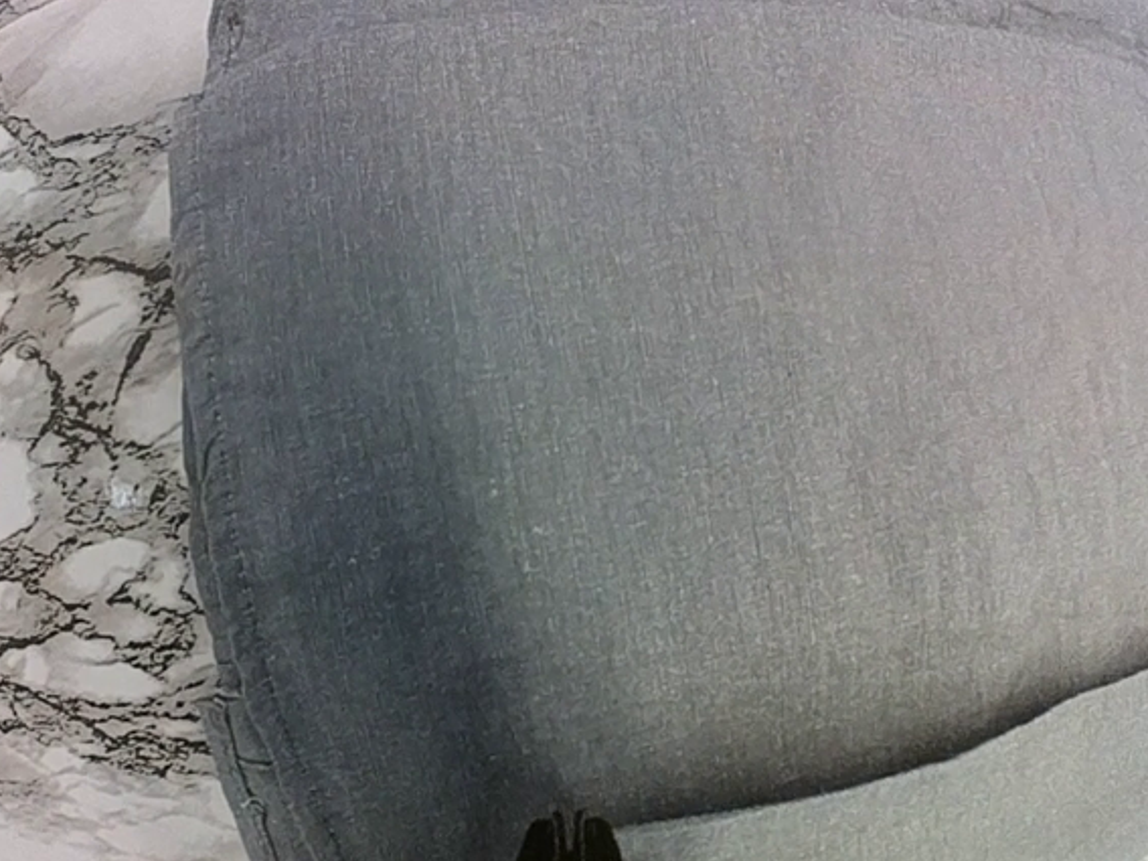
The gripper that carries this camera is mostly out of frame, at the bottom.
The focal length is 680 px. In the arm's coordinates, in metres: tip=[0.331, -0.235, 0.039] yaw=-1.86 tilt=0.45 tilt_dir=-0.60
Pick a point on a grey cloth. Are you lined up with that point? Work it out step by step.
Grey cloth: pixel (695, 418)
Going straight down, the gripper lands at: (551, 781)
Error right in the image ≈ 0.028 m
Error up in the image ≈ 0.066 m
Image right, in the arm's axes = (cos(yaw), sin(yaw)) = (cos(-1.86), sin(-1.86)) = (-0.285, -0.958)
Image up, in the arm's axes = (-sin(yaw), cos(yaw)) = (0.958, -0.285)
Move = error right × image right + error up × image up = 0.028 × (-0.285, -0.958) + 0.066 × (0.958, -0.285) = (0.055, -0.046) m
New position = tip + move = (0.331, -0.235) + (0.055, -0.046) = (0.386, -0.281) m
Distance to move = √(0.055² + (-0.046)²) = 0.072 m
Lined up (within 0.02 m)? 0.072 ≥ 0.02, so no
